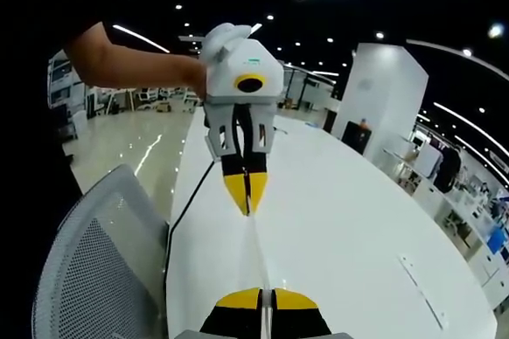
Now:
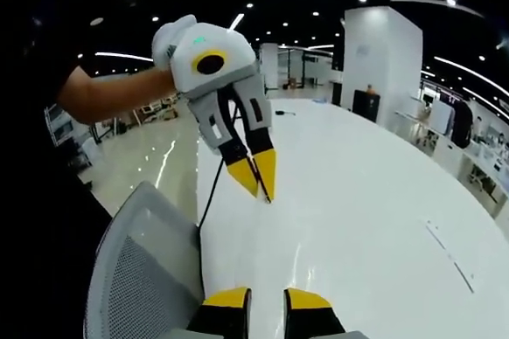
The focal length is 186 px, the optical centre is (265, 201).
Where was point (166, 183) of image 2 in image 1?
[145, 174]
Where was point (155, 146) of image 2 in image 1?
[142, 135]
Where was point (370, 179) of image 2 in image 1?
[350, 209]
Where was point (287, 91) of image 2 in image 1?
[281, 109]
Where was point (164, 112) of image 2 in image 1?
[159, 103]
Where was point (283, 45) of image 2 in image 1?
[289, 64]
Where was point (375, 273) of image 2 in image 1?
[346, 302]
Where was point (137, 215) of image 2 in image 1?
[109, 198]
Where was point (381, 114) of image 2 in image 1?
[369, 148]
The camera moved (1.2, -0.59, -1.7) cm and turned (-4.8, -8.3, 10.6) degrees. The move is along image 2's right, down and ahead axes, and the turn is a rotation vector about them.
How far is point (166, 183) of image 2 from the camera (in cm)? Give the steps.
Same point in image 1: (145, 174)
Lens distortion: too large to triangulate
Depth ≈ 215.8 cm
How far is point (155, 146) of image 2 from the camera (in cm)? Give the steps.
Same point in image 1: (142, 135)
Lens distortion: too large to triangulate
Depth ≈ 313.1 cm
